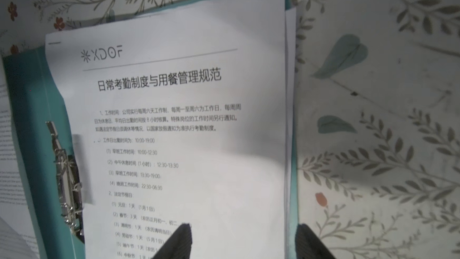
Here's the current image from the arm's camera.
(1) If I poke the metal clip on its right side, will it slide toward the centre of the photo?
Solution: No.
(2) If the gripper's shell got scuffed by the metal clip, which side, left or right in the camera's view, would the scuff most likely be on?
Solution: Left.
